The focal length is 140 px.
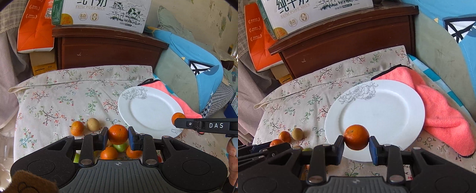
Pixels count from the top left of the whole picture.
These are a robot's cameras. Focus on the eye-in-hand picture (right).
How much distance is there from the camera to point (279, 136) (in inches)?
10.44

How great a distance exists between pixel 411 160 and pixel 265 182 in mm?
88

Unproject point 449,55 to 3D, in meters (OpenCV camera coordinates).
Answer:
(0.222, -0.104, 0.264)

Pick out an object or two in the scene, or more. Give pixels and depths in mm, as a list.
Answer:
- white plate (394,97): 291 mm
- coral-pink towel (444,115): 213 mm

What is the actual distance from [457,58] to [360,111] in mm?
253

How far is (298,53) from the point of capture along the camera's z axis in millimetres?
401

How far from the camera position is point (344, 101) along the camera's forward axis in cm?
32.1

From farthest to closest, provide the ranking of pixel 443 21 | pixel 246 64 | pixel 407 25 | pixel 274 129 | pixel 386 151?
1. pixel 246 64
2. pixel 407 25
3. pixel 274 129
4. pixel 443 21
5. pixel 386 151

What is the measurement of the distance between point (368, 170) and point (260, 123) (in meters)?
0.376

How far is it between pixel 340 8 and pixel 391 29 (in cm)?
17.2

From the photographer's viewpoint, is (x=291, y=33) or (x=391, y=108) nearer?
(x=391, y=108)

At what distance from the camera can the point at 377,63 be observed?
414 millimetres

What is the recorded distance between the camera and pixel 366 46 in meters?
0.419

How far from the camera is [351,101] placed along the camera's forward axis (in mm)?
319

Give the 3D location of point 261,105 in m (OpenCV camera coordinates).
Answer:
(-0.364, 0.027, 0.433)

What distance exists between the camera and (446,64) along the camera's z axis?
0.295 meters

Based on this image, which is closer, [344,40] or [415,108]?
[415,108]

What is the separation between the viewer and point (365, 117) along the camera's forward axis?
0.910ft
